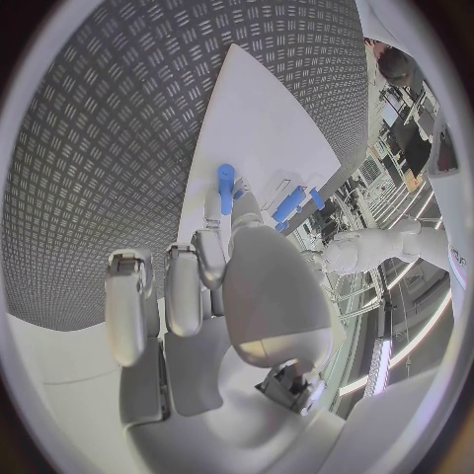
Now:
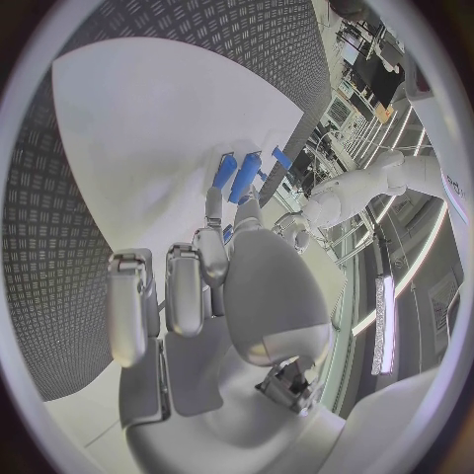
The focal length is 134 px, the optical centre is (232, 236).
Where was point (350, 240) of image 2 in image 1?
[357, 299]
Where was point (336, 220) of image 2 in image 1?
[350, 269]
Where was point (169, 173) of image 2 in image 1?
[248, 174]
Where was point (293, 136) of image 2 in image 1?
[328, 183]
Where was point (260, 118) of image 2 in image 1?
[311, 160]
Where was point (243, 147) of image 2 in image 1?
[296, 179]
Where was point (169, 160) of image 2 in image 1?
[253, 165]
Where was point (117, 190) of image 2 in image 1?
[215, 165]
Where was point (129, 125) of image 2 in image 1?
[246, 128]
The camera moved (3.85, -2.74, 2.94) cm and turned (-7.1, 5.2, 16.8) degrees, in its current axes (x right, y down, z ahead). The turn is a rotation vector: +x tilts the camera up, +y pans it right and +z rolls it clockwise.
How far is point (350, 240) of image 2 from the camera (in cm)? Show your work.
In image 1: (357, 299)
Lens distortion: too large to triangulate
Depth ≈ 191.5 cm
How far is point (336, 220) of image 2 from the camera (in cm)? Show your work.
In image 1: (350, 269)
Lens distortion: too large to triangulate
Depth ≈ 33.5 cm
